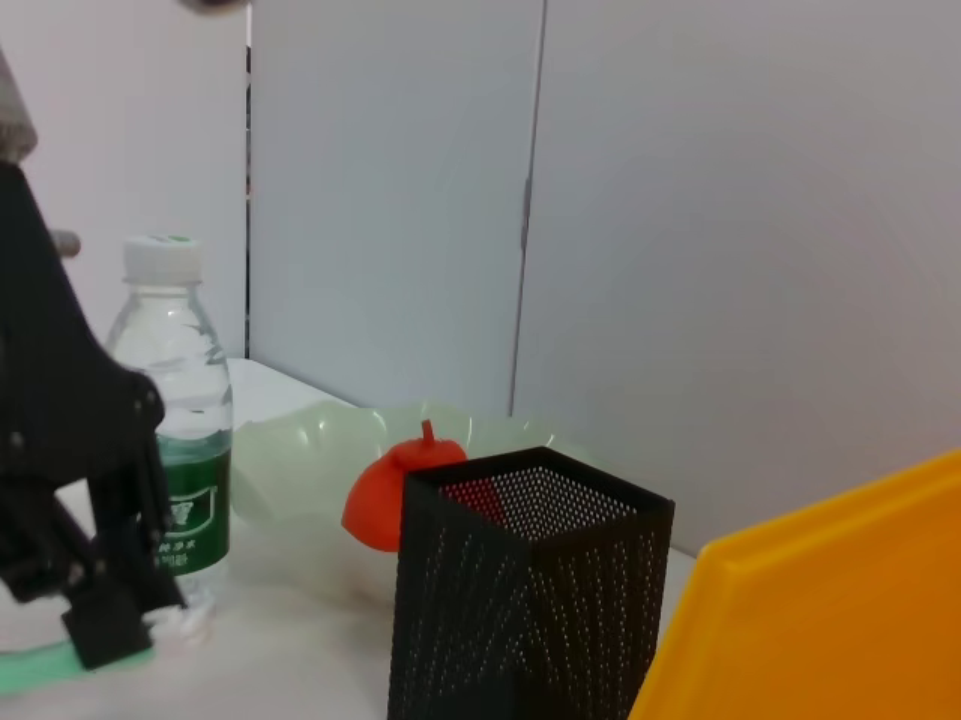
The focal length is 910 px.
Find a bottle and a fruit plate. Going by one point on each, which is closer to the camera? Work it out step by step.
Bottle: at (177, 449), depth ≈ 40.3 cm
Fruit plate: at (302, 449), depth ≈ 56.6 cm
Compare the depths: 40.3 < 56.6
Closer: bottle
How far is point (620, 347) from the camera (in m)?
0.57
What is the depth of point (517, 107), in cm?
61.7
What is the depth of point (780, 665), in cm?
28.3
